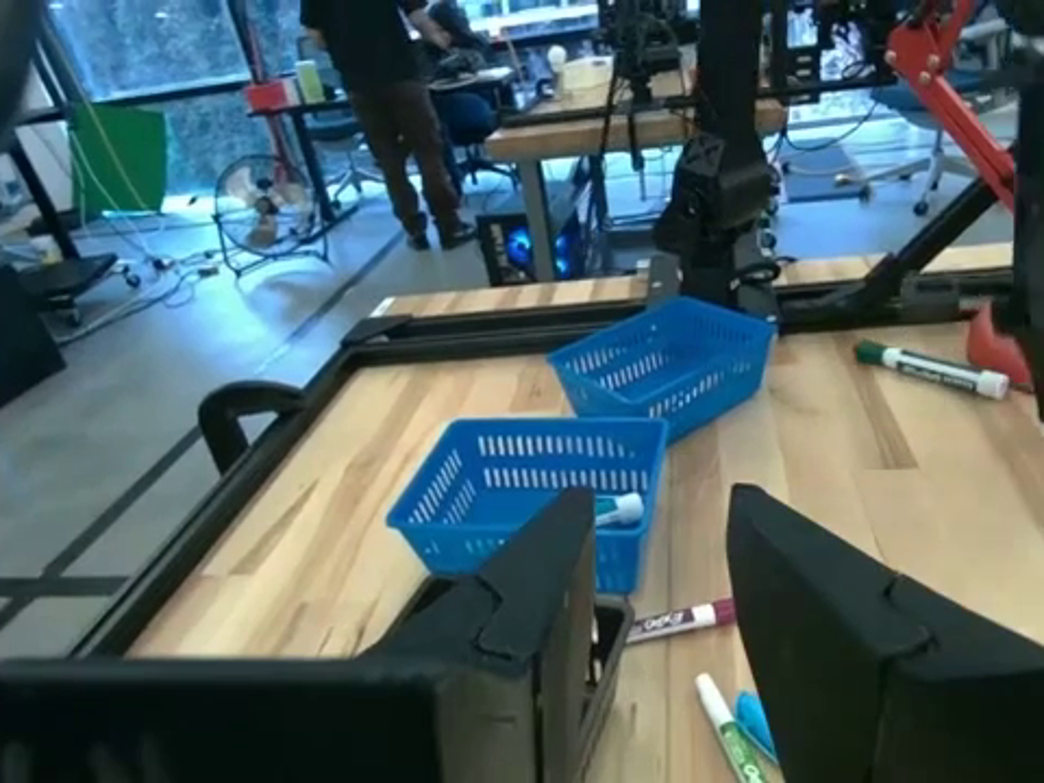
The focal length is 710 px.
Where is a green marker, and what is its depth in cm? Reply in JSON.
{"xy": [960, 377], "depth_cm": 53.8}
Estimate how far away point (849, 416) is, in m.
0.531
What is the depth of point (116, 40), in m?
4.273
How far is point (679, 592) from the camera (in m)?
0.403
